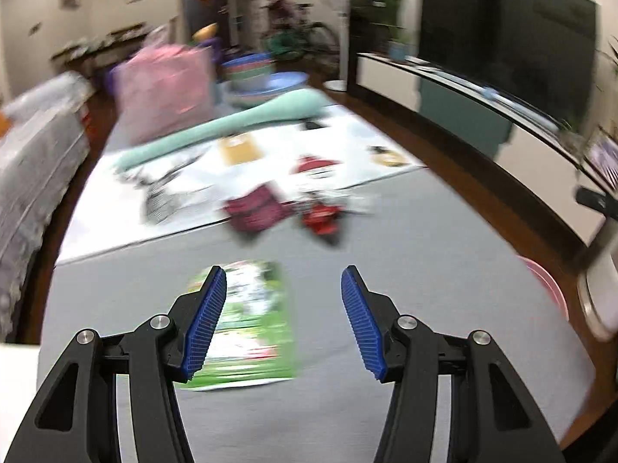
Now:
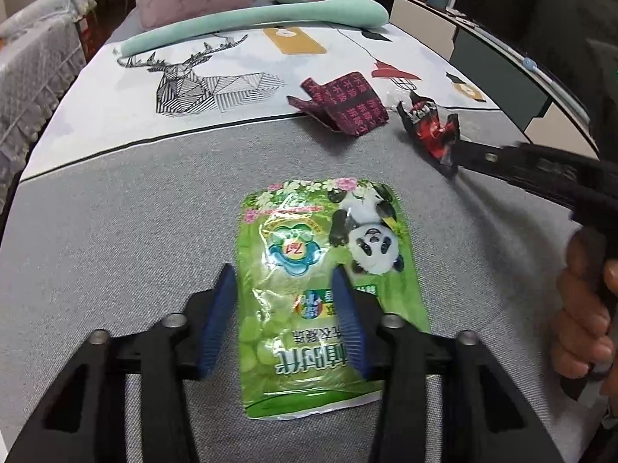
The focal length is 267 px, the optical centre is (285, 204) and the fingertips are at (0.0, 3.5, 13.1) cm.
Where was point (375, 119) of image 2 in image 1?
[275, 217]
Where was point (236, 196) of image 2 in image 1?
[186, 279]
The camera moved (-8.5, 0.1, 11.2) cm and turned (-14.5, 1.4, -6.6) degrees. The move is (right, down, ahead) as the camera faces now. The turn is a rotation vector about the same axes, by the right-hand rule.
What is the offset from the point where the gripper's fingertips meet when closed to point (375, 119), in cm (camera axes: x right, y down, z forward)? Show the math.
Match in image 1: (275, 217)
Lens distortion: small
Without the rotation = (275, 217) rotated by (14.5, -1.4, 6.6) degrees = (271, 147)
Shift in x = 271 - 375 = -104 px
Pixels from centre = 271 - 285 = -14 px
Depth = (focal length * move right - pixels from centre * move ahead) / shift = (267 * (-8.5) - (-14) * 11.2) / (-104) = (-2269.5 - (-156.8)) / (-104) = -2112.7 / (-104) = 20.3 cm
Right of the camera ~ 7.5 cm
Down from the camera ~ -7.0 cm
From the fingertips = (right, down, depth) - fingertips = (7.5, -7.0, 20.3) - (0.0, 3.5, 13.1) = (7.5, -10.5, 7.2) cm
Between the fingers? no
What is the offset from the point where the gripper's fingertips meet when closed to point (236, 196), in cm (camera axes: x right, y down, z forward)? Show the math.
Match in image 1: (186, 279)
Lens distortion: too large to triangulate
Depth ~ 15.6 cm
Right of the camera = (x - centre x) * depth / focal length = (236 - 285) * 15.6 / 267 = -2.9 cm
Down from the camera = (y - centre y) * depth / focal length = (196 - 204) * 15.6 / 267 = -0.5 cm
From the fingertips = (right, down, depth) - fingertips = (-2.9, -0.5, 15.6) - (0.0, 3.5, 13.1) = (-2.9, -4.0, 2.5) cm
Between the fingers? no
